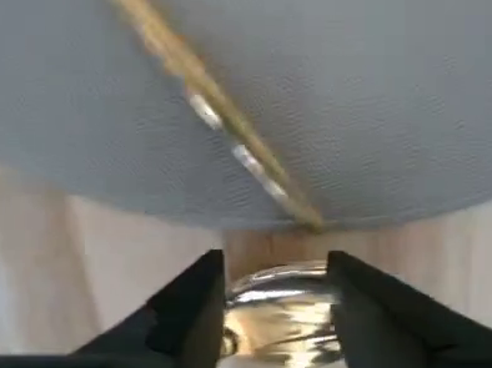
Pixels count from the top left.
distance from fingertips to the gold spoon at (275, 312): 12 millimeters.
